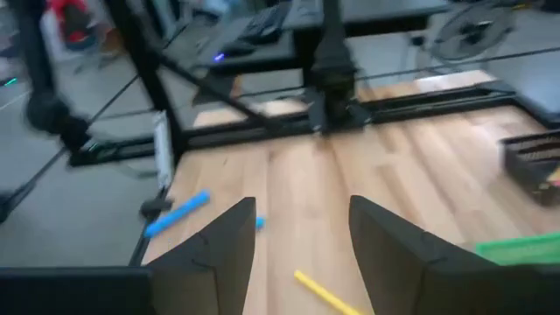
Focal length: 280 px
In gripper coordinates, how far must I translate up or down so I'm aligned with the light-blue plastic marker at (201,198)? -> 7.4 in down
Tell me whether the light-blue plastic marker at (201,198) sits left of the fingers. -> Yes
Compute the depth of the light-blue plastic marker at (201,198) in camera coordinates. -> About 20.1 in
